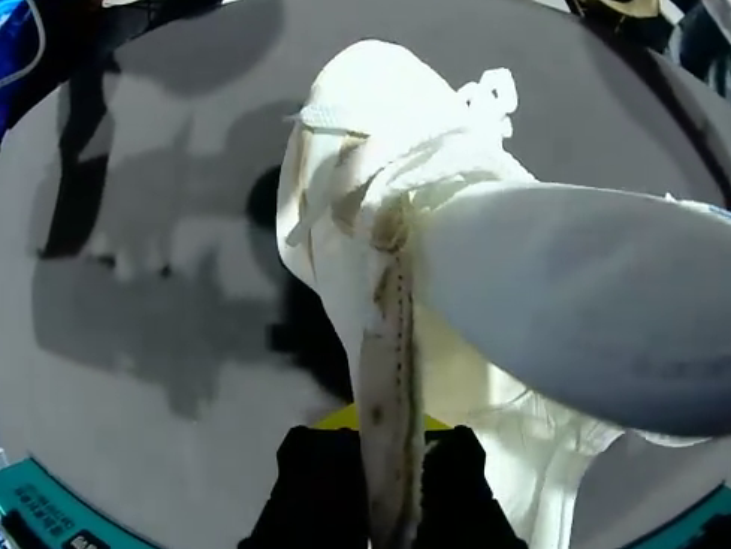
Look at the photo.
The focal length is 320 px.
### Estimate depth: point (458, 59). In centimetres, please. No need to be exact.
approximately 20 cm

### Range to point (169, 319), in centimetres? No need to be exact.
approximately 21 cm

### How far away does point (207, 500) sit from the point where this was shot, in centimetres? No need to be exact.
approximately 19 cm

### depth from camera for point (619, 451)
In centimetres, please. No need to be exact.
approximately 17 cm

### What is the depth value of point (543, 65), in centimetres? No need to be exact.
approximately 20 cm

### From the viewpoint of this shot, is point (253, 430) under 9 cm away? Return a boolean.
false

